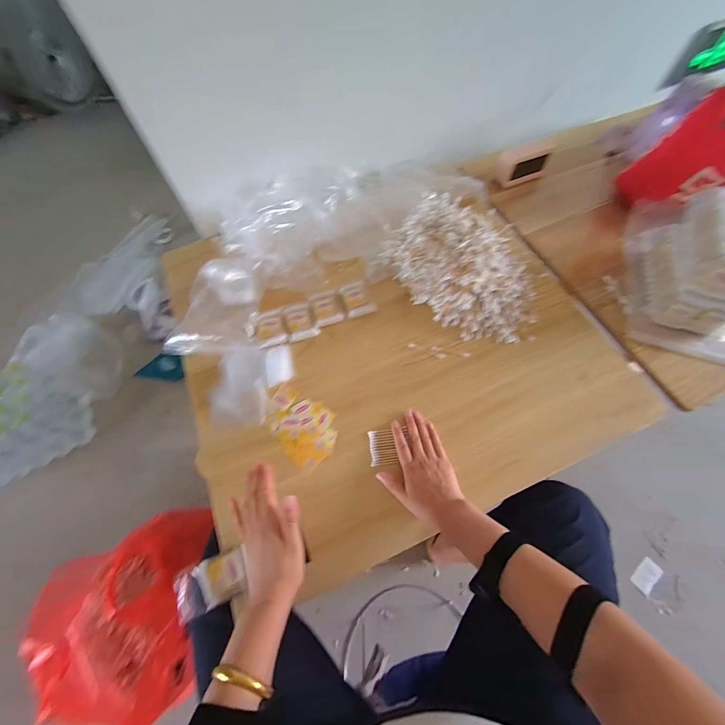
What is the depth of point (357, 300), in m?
0.658
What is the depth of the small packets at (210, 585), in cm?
46.1
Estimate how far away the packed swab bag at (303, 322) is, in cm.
64.3
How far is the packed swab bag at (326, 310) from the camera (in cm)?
66.0
